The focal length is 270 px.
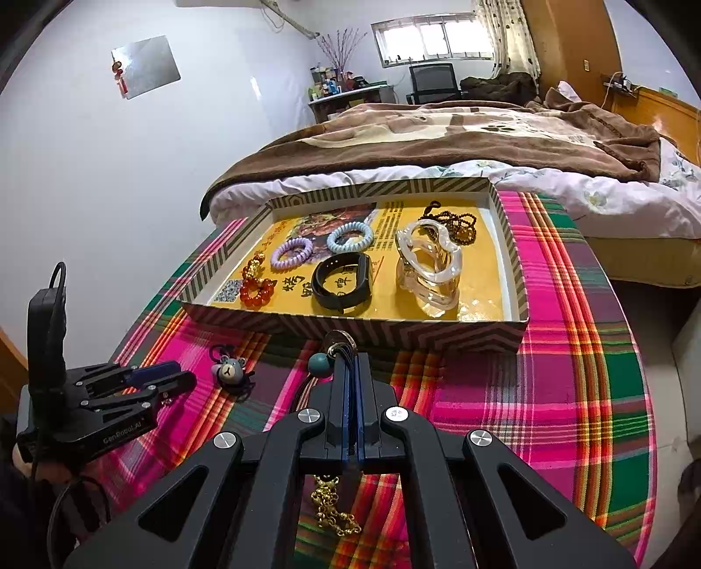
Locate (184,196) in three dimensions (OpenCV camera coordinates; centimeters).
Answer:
(-94.1, -56.0, 126.8)

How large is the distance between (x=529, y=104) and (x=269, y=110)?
6.438ft

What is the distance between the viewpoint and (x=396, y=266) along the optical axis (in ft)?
0.787

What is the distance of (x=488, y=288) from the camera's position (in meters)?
0.202

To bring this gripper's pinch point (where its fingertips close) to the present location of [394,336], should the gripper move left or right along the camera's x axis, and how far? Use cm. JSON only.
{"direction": "right", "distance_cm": 3.0}

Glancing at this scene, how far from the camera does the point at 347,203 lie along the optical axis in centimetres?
37.0

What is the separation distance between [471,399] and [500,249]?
0.157 m

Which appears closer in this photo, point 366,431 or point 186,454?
point 366,431

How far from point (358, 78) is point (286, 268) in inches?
109.19

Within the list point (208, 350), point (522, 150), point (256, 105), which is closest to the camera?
point (208, 350)

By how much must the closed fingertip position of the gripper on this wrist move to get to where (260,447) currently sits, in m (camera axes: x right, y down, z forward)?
(-0.027, 0.009, -0.061)

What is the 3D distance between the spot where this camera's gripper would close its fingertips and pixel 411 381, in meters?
0.059

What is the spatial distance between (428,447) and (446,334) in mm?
105

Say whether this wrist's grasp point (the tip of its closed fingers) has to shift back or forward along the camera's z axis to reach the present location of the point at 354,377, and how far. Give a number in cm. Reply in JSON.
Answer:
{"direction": "back", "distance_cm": 2.3}

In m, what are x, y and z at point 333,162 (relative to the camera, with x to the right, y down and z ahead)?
(-0.043, -0.384, 0.721)

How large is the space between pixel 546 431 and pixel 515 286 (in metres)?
0.106

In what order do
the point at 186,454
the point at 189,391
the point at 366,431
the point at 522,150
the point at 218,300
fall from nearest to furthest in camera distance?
the point at 366,431 < the point at 186,454 < the point at 189,391 < the point at 218,300 < the point at 522,150

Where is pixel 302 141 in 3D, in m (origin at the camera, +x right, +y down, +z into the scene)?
(-0.167, -0.553, 0.856)

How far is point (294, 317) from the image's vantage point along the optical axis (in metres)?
0.190

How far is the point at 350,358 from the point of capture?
11.8cm

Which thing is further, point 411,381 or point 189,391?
point 189,391

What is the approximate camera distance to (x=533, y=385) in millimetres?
135

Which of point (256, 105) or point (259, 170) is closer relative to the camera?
point (259, 170)

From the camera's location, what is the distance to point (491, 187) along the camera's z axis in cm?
26.5

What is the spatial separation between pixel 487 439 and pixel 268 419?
152mm

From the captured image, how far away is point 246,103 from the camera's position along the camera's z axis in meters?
1.514

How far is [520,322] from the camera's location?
0.133m
